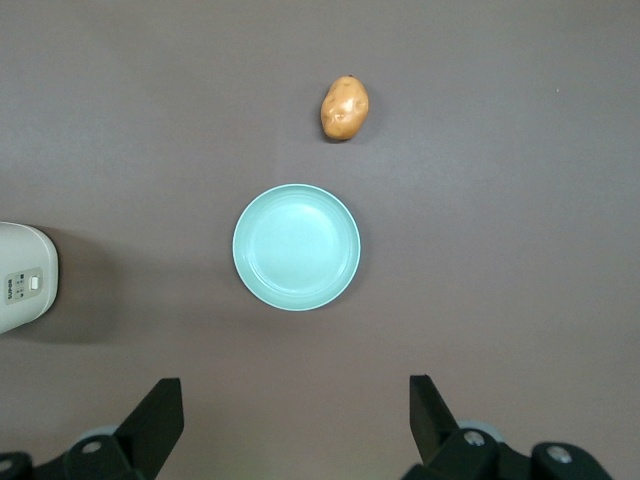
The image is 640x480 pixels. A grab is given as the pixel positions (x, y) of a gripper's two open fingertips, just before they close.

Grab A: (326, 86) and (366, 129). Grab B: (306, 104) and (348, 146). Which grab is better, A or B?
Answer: A

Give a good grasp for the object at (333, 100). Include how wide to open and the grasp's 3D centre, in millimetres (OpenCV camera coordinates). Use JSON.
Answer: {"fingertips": [[315, 109], [373, 109]], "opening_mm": 87, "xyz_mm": [30, -198, 582]}

